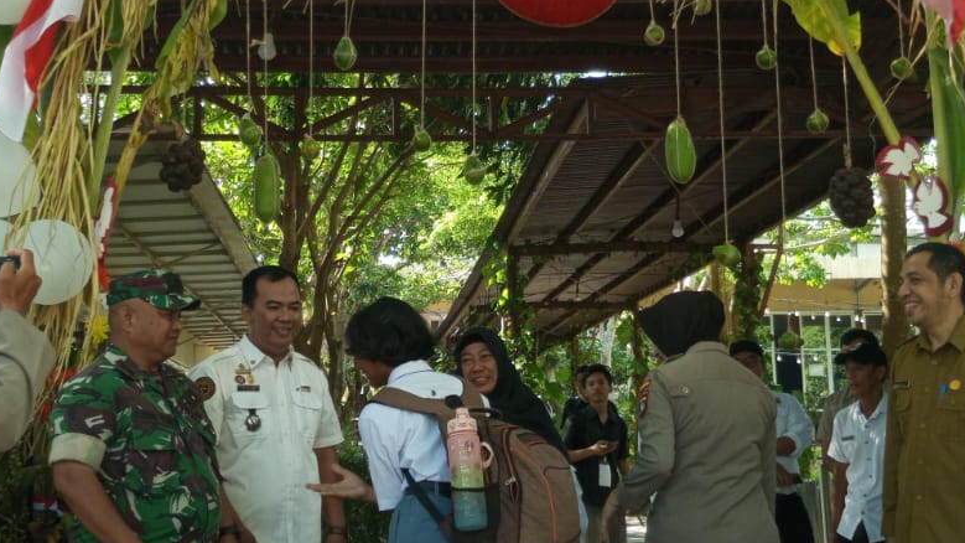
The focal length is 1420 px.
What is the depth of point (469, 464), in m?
3.959
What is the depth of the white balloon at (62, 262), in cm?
444.9
